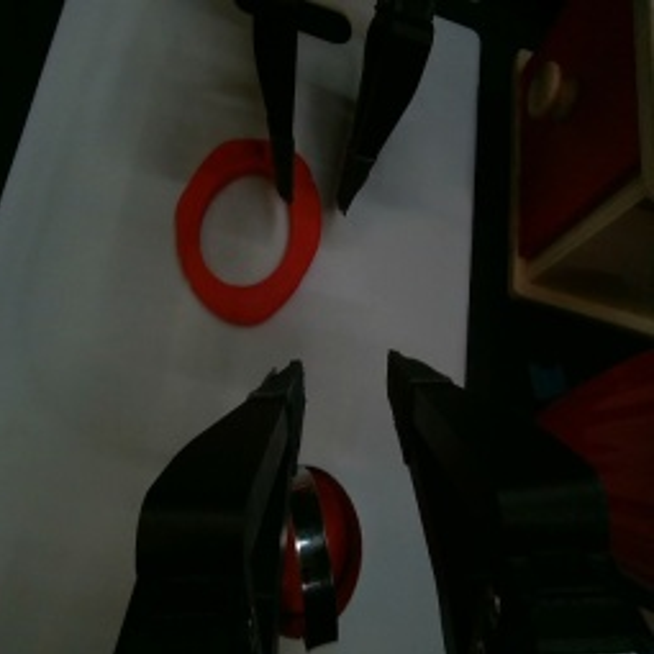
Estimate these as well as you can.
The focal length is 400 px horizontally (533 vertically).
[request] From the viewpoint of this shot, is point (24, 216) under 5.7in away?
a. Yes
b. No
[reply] b
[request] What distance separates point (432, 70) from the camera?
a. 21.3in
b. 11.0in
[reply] b
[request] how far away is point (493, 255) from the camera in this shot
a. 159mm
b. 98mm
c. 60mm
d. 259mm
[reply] d
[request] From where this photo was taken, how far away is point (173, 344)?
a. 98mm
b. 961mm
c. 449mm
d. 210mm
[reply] d
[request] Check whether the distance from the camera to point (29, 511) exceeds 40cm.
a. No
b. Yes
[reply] a
